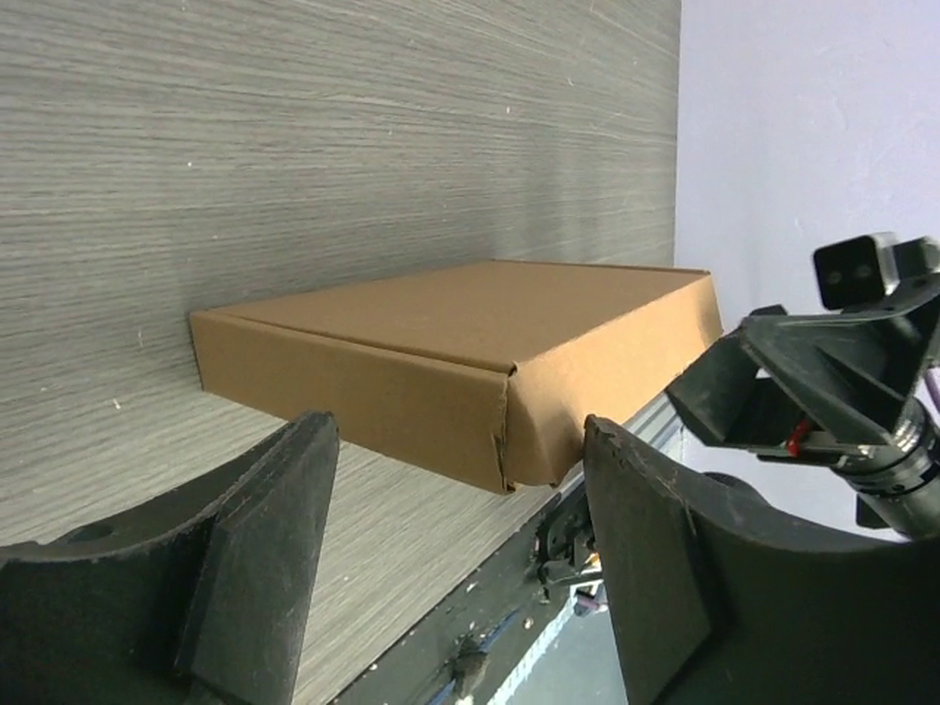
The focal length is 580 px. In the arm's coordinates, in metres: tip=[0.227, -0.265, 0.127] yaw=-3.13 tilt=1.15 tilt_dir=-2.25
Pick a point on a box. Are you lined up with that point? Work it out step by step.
Box: at (467, 373)
Going straight down, the gripper lands at: (458, 426)
Error right in the image: about -0.007 m
Error up in the image: about 0.015 m
Image right, in the arm's axes = (cos(yaw), sin(yaw)) = (cos(-3.13), sin(-3.13)) = (-1.000, -0.012)
Image up, in the arm's axes = (-sin(yaw), cos(yaw)) = (0.012, -1.000)
Move = error right * image right + error up * image up = -0.007 * (-1.000, -0.012) + 0.015 * (0.012, -1.000) = (0.007, -0.015) m
Goal = tip + move = (0.227, -0.265) + (0.007, -0.015) = (0.234, -0.280) m
Distance to move = sqrt(0.007^2 + (-0.015)^2) = 0.017 m
Lined up (within 0.02 m)? 0.017 < 0.02, so yes
